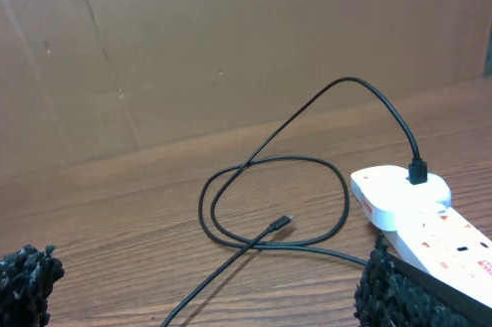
Is the connector seen at 418,164 left or right of the gripper, and by how much, in cm? No need to be exact.
18 cm to the right
Forward distance along the gripper's pointing direction, fingertips to the connector seen at 418,164, in cm? No need to be exact.
18 cm
